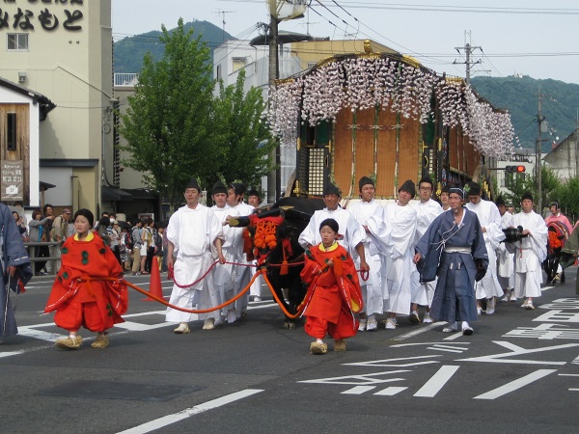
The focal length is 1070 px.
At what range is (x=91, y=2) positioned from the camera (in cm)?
4381

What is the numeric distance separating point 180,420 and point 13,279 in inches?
209

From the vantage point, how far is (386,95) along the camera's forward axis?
67.9 feet

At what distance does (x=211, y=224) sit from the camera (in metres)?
14.0

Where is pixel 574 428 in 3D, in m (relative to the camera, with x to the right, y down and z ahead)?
(1.95, 1.45, 7.27)

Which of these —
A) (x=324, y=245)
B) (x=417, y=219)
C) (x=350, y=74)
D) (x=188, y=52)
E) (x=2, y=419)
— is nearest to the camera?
(x=2, y=419)

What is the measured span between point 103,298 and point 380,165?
10456 millimetres

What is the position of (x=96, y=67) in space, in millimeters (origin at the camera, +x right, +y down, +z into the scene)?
(-8020, -6251, 44406)

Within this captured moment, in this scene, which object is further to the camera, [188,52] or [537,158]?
[537,158]

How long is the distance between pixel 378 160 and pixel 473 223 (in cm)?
786

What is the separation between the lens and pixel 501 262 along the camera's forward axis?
1869 centimetres

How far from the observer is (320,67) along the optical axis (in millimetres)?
20781

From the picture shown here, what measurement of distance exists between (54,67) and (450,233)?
3337 cm

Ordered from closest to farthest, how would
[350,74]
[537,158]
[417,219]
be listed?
1. [417,219]
2. [350,74]
3. [537,158]

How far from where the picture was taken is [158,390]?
8.84 m

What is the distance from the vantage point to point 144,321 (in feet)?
48.6

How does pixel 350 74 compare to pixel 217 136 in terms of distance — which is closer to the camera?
pixel 350 74

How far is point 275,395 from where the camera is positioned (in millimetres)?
8555

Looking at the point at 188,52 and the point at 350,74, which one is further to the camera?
the point at 188,52

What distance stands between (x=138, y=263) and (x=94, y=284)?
17.8 metres

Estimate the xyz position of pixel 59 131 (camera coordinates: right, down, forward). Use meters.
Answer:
(-9.57, -3.55, 44.31)

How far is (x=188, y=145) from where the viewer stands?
37.6 metres

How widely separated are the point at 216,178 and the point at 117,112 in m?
6.59
